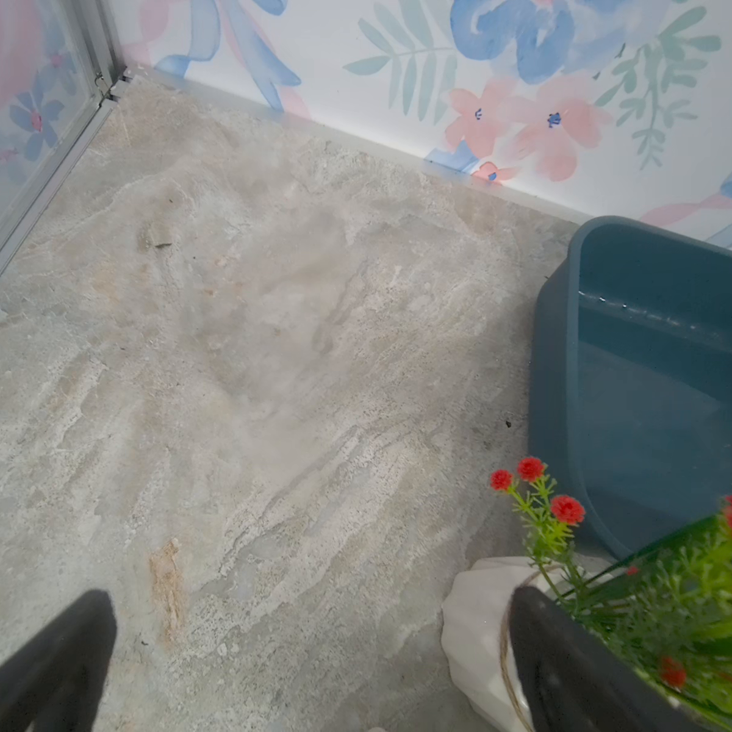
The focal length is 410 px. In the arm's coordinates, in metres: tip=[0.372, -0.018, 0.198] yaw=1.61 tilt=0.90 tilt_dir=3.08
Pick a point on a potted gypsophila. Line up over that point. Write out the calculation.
Potted gypsophila: pixel (700, 611)
Spot straight below the gripper: (274, 583)
Gap right in the image: about 0.130 m
Gap up in the image: about -0.004 m
Image right, in the arm's axes = (cos(yaw), sin(yaw)) = (cos(1.61), sin(1.61)) = (-0.039, 0.999)
Image up, in the arm's axes = (-sin(yaw), cos(yaw)) = (-0.999, -0.039)
Move = gap right * image right + gap up * image up = 0.130 * (-0.039, 0.999) + (-0.004) * (-0.999, -0.039) = (-0.001, 0.130) m
Target = tip + move = (0.372, -0.018) + (-0.001, 0.130) = (0.371, 0.112) m
Distance to move = sqrt((-0.001)^2 + 0.130^2) = 0.130 m
Lined up to begin with (within 0.02 m)? 0.130 >= 0.02, so no
